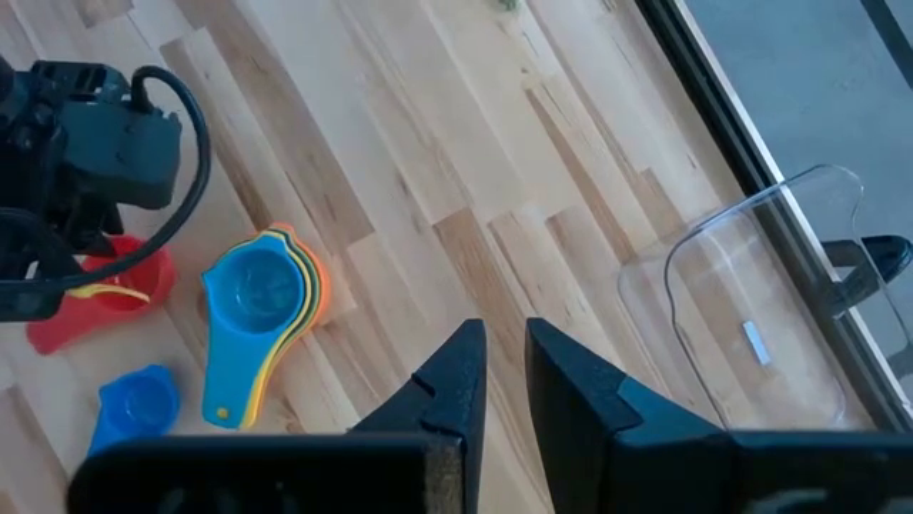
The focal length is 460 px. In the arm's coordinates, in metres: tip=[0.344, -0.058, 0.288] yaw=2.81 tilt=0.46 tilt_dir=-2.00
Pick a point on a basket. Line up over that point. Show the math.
Basket: pixel (755, 336)
Spot straight below the gripper: (459, 312)
Error right in the image ≈ 0.277 m
Error up in the image ≈ -0.021 m
Image right, in the arm's axes = (cos(yaw), sin(yaw)) = (cos(2.81), sin(2.81)) = (-0.946, 0.326)
Image up, in the arm's axes = (-sin(yaw), cos(yaw)) = (-0.326, -0.946)
Move = error right × image right + error up × image up = 0.277 × (-0.946, 0.326) + (-0.021) × (-0.326, -0.946) = (-0.255, 0.110) m
Target = tip + move = (0.344, -0.058) + (-0.255, 0.110) = (0.089, 0.052) m
Length of the move = √((-0.255)² + 0.110²) = 0.278 m
Lined up to begin with (within 0.02 m)? 0.278 ≥ 0.02, so no
